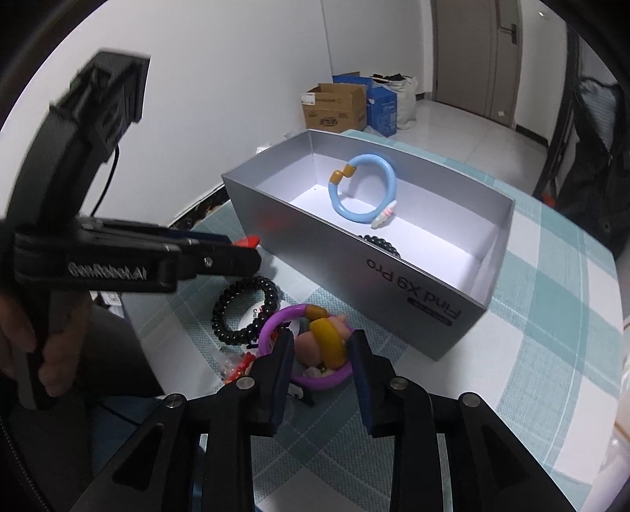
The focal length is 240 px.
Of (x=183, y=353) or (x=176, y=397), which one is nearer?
(x=176, y=397)

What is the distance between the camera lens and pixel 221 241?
173 mm

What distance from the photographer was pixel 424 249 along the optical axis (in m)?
0.18

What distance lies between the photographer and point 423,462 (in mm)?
43

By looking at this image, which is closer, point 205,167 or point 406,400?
point 406,400

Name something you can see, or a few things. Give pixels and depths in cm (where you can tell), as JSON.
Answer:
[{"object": "black spiral hair tie", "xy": [247, 311]}, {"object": "grey box", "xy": [413, 299], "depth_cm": 10.3}, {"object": "teal checked tablecloth", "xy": [551, 315]}]

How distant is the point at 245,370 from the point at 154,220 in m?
0.97

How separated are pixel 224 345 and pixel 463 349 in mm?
153

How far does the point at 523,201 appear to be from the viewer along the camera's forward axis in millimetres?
207

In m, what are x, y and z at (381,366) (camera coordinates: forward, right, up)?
(0.089, 0.024, -0.037)

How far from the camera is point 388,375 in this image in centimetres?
8.4

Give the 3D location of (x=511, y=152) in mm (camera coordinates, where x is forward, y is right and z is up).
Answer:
(1118, 1297, 824)

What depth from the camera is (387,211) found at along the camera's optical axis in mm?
178

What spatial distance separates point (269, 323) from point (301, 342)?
2.1 cm

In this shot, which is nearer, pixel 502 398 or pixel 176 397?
pixel 176 397

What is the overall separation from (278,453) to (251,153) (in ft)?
3.70

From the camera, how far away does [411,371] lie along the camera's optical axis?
125 millimetres

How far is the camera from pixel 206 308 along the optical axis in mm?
166
